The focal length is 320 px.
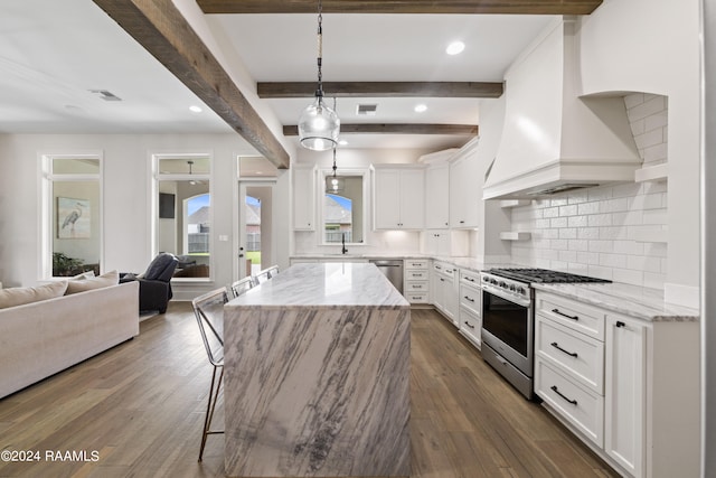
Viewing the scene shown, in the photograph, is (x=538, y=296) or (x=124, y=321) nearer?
(x=538, y=296)

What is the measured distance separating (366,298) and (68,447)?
1.96m

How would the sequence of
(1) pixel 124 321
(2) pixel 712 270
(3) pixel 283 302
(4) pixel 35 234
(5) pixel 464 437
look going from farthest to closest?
(4) pixel 35 234
(1) pixel 124 321
(5) pixel 464 437
(3) pixel 283 302
(2) pixel 712 270

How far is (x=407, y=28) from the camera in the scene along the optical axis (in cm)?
275

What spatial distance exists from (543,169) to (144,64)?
403 cm

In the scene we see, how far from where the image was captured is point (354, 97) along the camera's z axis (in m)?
4.06

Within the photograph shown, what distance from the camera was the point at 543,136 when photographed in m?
2.60

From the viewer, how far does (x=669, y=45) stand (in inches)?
70.6

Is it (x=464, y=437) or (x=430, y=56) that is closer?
(x=464, y=437)

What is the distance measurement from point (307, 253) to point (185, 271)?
2.23 m

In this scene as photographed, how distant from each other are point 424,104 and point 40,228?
697 centimetres

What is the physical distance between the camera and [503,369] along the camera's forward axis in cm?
277

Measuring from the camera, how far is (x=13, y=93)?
414 cm

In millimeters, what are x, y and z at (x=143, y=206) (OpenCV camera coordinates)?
(-3820, -579, 5773)

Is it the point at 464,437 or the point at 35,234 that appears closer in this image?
the point at 464,437

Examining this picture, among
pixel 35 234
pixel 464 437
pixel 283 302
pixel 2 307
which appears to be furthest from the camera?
pixel 35 234

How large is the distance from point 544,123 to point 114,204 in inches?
261

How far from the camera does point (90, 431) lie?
6.70 feet

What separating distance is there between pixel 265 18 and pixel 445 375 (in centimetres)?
338

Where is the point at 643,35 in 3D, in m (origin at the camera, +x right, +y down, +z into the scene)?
(1.73, -1.24, 1.96)

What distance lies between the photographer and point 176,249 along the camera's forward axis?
6.01 metres

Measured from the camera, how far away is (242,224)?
593cm

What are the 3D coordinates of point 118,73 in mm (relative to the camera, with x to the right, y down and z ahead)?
(-2679, -1849, 3615)
